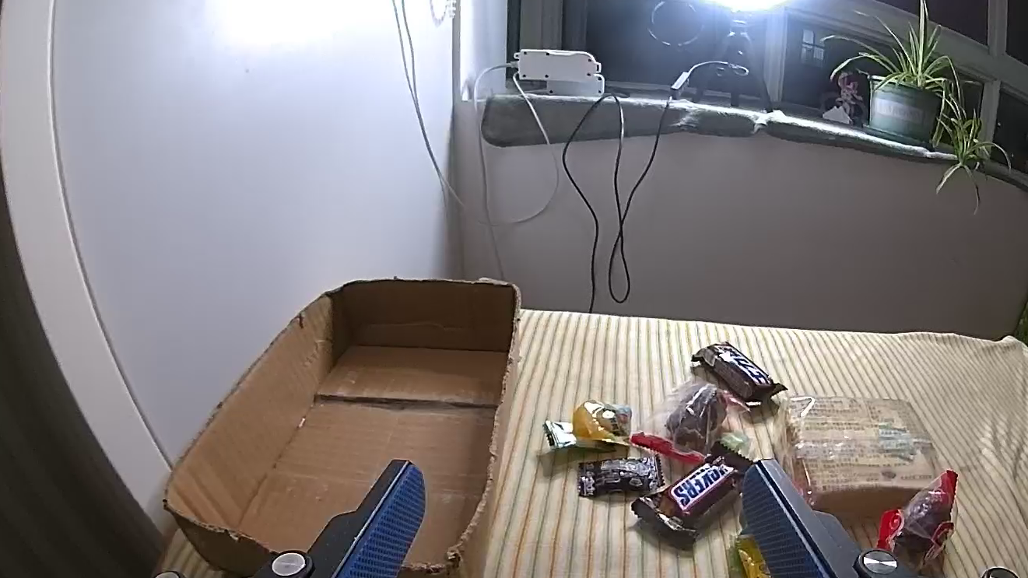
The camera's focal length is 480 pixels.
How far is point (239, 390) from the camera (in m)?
0.242
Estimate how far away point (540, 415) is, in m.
0.336
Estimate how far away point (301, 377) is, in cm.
31.2
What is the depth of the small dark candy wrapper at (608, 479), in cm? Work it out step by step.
Real size ≈ 5.2 cm
Endpoints: (577, 482), (662, 474)
Apparent size = √((662 − 577)² + (482 − 474)²) = 85 px
Distance from the camera = focal length × real size / apparent size = 480 × 5.2 / 85 = 29.4 cm
